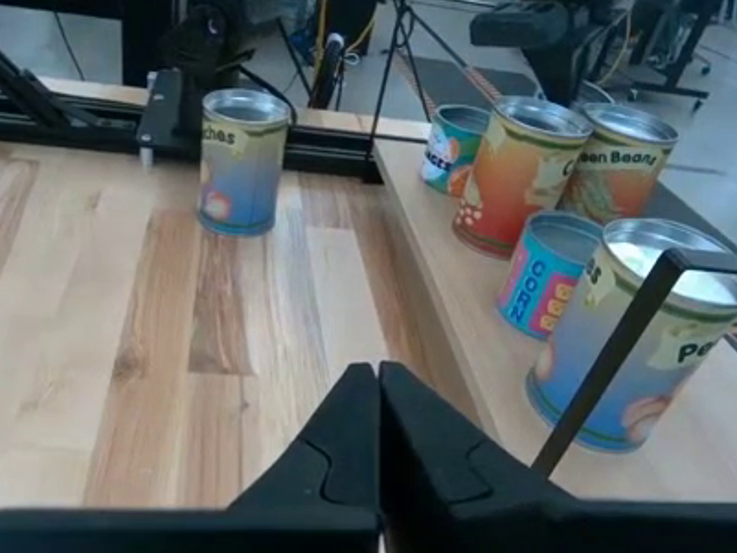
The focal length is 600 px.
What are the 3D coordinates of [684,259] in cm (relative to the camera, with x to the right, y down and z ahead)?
(10.2, -0.5, 20.4)

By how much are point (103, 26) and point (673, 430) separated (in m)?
0.990

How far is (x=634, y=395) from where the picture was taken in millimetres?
291

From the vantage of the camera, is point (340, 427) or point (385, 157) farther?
point (385, 157)

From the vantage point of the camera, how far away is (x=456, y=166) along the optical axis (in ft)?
1.662

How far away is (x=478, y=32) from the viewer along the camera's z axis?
42.2 centimetres

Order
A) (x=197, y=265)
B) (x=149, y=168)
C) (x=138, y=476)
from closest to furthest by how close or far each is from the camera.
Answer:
1. (x=138, y=476)
2. (x=197, y=265)
3. (x=149, y=168)

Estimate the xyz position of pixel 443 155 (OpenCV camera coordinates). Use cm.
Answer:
(6.1, -10.1, 51.2)

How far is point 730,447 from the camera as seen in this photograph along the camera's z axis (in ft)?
1.115

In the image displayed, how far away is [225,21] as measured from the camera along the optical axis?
50.6 cm

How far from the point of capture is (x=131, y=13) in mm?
917

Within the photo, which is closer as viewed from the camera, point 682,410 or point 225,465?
point 225,465

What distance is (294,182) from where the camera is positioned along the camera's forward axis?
1.935 ft

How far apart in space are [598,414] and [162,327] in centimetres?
26.2

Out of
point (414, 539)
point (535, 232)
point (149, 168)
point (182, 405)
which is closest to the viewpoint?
point (414, 539)

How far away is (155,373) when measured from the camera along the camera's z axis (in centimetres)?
34.7

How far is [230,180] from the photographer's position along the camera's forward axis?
46.0cm

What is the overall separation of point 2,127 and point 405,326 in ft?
1.378

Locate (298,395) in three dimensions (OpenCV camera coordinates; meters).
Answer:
(-0.043, 0.073, 0.358)

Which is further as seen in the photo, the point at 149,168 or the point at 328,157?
the point at 328,157

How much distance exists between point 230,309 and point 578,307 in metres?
0.226

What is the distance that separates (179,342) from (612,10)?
15.17 inches

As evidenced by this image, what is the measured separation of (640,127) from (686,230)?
160 millimetres
